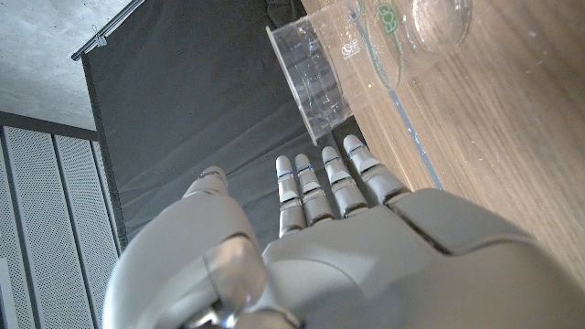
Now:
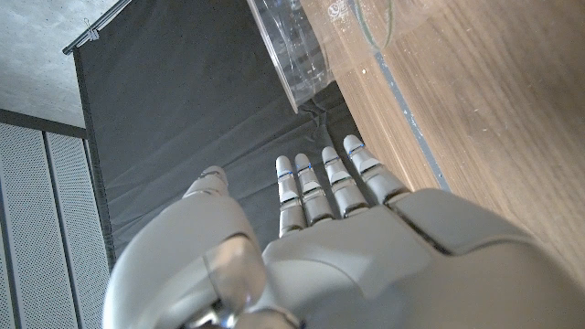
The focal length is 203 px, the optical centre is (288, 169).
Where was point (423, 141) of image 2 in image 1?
[426, 157]
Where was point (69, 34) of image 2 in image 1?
[76, 40]
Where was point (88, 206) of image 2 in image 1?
[99, 208]
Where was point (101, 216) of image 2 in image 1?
[116, 218]
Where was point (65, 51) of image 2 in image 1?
[73, 57]
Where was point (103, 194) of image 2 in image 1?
[117, 197]
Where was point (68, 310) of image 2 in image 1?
[83, 306]
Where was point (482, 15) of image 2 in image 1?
[477, 70]
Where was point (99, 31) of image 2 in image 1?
[106, 37]
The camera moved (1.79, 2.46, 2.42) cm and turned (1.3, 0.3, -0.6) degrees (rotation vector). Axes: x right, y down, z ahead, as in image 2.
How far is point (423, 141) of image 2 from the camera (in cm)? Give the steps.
Same point in image 1: (426, 157)
Lens distortion: small
Corrected for the turn = (426, 157) rotated by (-1.3, -0.3, 0.6) degrees = (424, 163)
Disparity in y = 163 − 141 = 22 px
Pixels from centre = 163 − 169 = -6 px
Depth = (focal length × move down − pixels from centre × move ahead) ÷ disparity = (203 × 2.46 − (-6) × 2.42) ÷ 22 = (499.38 − (-14.52)) ÷ 22 = 513.9 ÷ 22 = 23.4 cm
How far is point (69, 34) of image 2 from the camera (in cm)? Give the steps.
Same point in image 1: (76, 40)
Lens distortion: small, but non-square pixels can throw off triangulation
Depth by eye ≈ 91.9 cm
